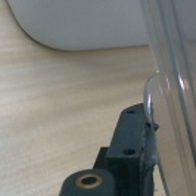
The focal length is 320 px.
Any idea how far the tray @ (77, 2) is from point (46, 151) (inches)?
3.0 in.

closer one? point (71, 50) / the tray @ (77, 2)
The tray @ (77, 2).

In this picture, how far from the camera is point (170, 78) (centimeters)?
9.1 cm.

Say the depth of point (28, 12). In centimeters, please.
19.0 cm.

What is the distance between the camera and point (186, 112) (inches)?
3.4 in.

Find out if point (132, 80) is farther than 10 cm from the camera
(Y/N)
Y.

